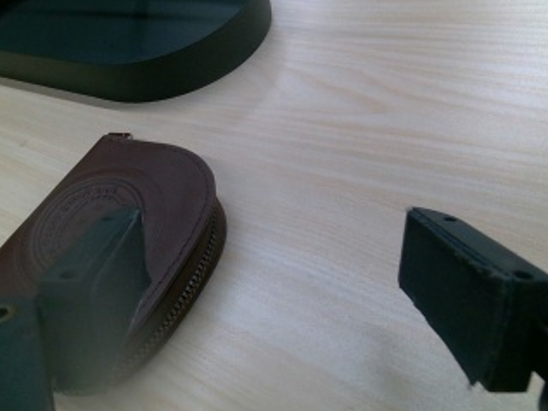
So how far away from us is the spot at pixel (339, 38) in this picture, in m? approx. 0.242 m
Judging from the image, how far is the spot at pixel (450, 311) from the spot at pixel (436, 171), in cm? approx. 10.8 cm
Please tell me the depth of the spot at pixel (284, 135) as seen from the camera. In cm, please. approx. 20.2 cm
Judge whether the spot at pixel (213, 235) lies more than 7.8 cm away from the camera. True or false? true
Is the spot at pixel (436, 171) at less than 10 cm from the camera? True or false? false
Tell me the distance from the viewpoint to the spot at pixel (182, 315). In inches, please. approx. 5.8 in
